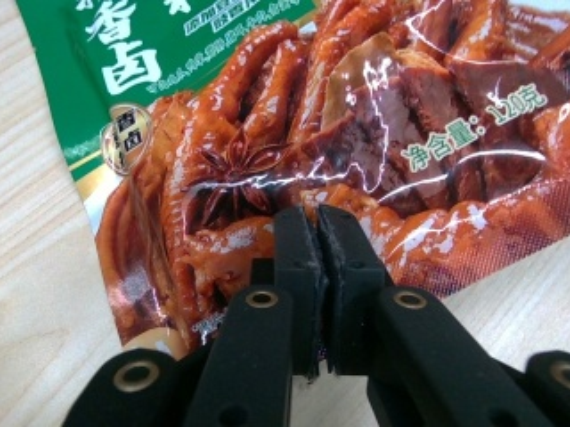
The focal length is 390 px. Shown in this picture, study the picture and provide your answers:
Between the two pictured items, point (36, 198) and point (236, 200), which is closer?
point (236, 200)

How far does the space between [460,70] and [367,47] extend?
0.024 metres

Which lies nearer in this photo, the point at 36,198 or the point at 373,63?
the point at 373,63

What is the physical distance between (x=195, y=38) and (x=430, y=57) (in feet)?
0.264

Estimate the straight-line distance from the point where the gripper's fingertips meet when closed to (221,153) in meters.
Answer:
0.038

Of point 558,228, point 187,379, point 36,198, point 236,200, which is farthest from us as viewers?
point 36,198

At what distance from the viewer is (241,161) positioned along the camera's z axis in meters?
0.116

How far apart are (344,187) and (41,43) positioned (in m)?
0.149

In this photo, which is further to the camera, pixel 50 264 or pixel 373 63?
pixel 50 264

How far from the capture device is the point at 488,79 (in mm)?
91

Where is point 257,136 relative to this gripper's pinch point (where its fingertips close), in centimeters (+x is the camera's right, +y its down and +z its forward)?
(-1.6, -3.1, 0.3)

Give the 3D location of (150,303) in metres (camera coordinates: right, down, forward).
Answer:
(-0.042, 0.028, 0.119)

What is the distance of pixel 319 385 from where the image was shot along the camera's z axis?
11.1cm

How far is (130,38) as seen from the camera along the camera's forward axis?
0.146 meters

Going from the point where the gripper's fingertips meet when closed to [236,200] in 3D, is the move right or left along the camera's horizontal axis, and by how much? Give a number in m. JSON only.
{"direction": "left", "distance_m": 0.022}

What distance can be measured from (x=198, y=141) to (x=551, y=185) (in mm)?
97

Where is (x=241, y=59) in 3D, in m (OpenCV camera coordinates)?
(-0.014, -0.050, 0.126)

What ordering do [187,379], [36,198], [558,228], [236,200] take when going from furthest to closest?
[36,198] → [236,200] → [558,228] → [187,379]

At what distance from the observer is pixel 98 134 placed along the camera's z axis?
13.8 cm

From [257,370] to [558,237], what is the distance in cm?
8.1

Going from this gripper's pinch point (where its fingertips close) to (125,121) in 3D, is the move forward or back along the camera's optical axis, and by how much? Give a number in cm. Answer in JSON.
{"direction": "forward", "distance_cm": 1.9}

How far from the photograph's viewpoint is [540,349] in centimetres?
11.2

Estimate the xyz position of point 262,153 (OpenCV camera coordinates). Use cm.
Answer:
(-0.7, -1.8, 11.4)

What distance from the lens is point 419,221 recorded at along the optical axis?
0.100 m

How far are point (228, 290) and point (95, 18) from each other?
128 millimetres

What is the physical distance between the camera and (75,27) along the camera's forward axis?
6.16 inches

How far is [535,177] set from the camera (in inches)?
3.74
